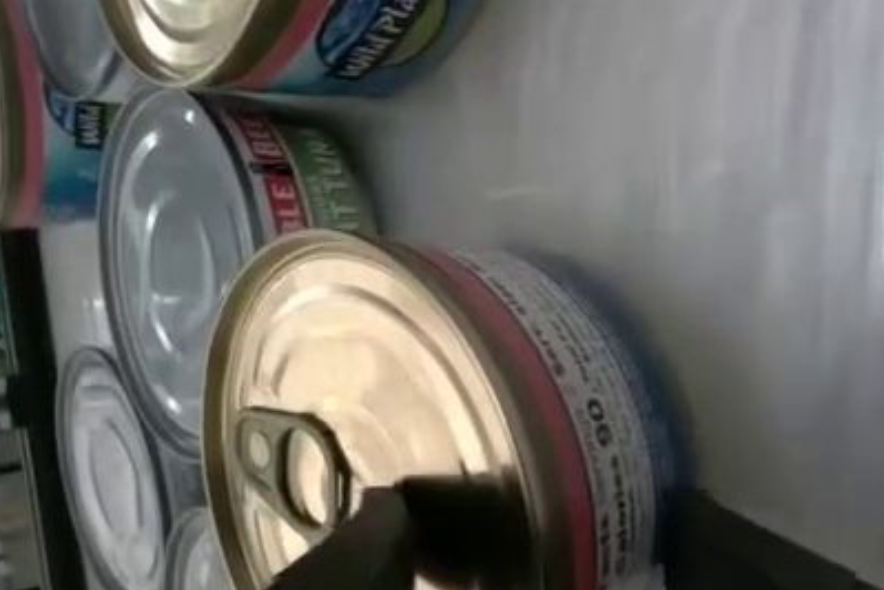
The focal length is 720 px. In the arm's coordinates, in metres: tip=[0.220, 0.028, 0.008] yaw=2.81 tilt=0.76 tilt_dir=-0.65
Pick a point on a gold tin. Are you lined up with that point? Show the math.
Gold tin: pixel (424, 464)
Going straight down, the gripper lands at: (538, 526)
Offset right in the image ≈ -0.003 m
Offset up in the image ≈ 0.013 m
Image right, in the arm's axes = (cos(yaw), sin(yaw)) = (cos(2.81), sin(2.81)) = (-0.946, 0.326)
Image up, in the arm's axes = (-sin(yaw), cos(yaw)) = (-0.326, -0.946)
Move = offset right × image right + offset up × image up = -0.003 × (-0.946, 0.326) + 0.013 × (-0.326, -0.946) = (-0.001, -0.013) m
Target = tip + move = (0.220, 0.028) + (-0.001, -0.013) = (0.219, 0.015) m
Length of the move = √((-0.001)² + (-0.013)²) = 0.013 m
Lined up (within 0.02 m)? 0.013 < 0.02, so yes
